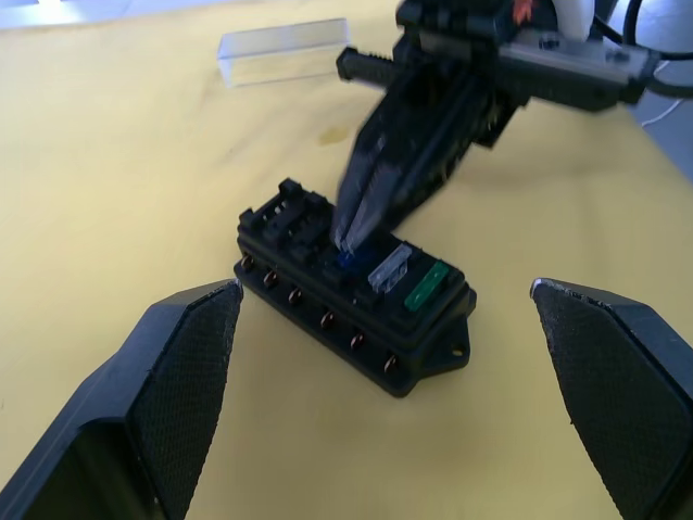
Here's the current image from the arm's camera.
Prompt: From the camera, how far is the black slotted fuse box at (x=356, y=296), in cm? Leave out the unit.
Response: 15.0

Prompt: Based on this photo, what's the distance between the small blue fuse at (x=348, y=261) and the black slotted fuse box at (x=356, y=296), in cm? Leave out the unit.
Response: 1.5

Prompt: Between the spot at pixel (x=446, y=146) and the spot at pixel (x=587, y=411), which is nearer the lens?
Response: spot at pixel (x=587, y=411)

